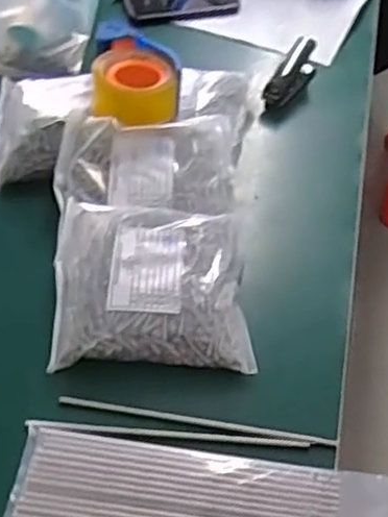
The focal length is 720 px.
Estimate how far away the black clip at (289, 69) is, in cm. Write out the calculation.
Edge pixels: (314, 40), (265, 111)
True size ≈ 11.5 cm
Size in the image = √((314 − 265)² + (111 − 40)²) = 86 px
Depth = focal length × true size / size in the image = 720 × 11.5 / 86 = 96.3 cm
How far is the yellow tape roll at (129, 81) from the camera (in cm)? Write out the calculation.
Edge pixels: (92, 86), (179, 86)
True size ≈ 10.3 cm
Size in the image = 179 − 92 = 87 px
Depth = focal length × true size / size in the image = 720 × 10.3 / 87 = 85.2 cm
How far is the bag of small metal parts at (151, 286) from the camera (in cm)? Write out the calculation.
Edge pixels: (47, 368), (257, 368)
True size ≈ 21.2 cm
Size in the image = 257 − 47 = 210 px
Depth = focal length × true size / size in the image = 720 × 21.2 / 210 = 72.7 cm
